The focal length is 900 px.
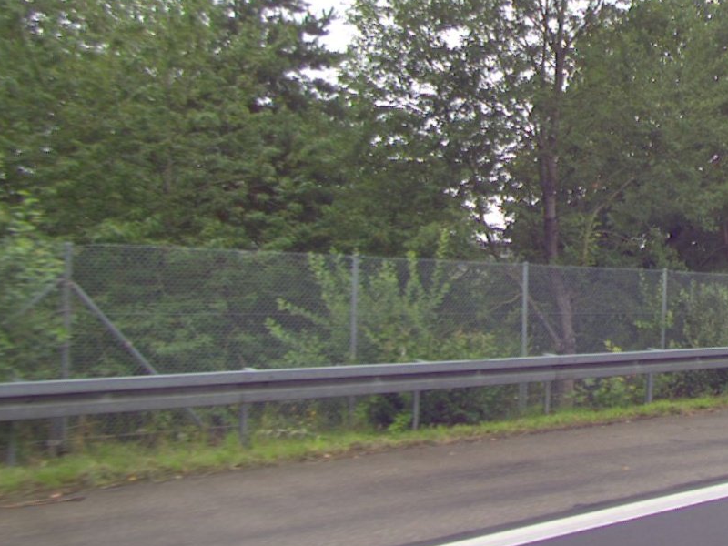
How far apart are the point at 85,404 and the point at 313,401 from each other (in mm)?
2649

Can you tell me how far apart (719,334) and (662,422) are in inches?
172

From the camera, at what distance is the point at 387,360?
35.9ft

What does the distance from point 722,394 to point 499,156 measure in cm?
710

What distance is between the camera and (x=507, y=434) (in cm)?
969

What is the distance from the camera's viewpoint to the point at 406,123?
15.9 metres

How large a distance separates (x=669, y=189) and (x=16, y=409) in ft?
41.6

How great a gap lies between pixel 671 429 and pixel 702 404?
221cm

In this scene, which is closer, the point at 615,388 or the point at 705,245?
the point at 615,388

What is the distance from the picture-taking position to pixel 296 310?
33.8ft

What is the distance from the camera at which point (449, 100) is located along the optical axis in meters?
14.7

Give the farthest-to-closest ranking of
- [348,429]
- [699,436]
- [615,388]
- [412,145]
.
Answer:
1. [412,145]
2. [615,388]
3. [348,429]
4. [699,436]

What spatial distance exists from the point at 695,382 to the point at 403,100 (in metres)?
6.60

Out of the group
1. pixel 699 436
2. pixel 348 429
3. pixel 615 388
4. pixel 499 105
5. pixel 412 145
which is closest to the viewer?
pixel 699 436

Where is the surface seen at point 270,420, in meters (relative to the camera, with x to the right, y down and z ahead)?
(-0.93, 1.50, 9.88)

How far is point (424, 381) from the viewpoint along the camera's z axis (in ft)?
32.5

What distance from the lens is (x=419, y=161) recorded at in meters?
16.7

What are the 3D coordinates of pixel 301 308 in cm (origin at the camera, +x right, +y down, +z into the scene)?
(-64, 37, 1027)

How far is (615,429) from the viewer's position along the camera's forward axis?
9874 mm

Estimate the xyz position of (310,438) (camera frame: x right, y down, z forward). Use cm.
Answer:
(-49, 156, 911)

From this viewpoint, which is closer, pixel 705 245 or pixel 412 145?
pixel 412 145

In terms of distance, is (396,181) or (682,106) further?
(396,181)

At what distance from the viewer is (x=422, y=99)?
15.8 metres
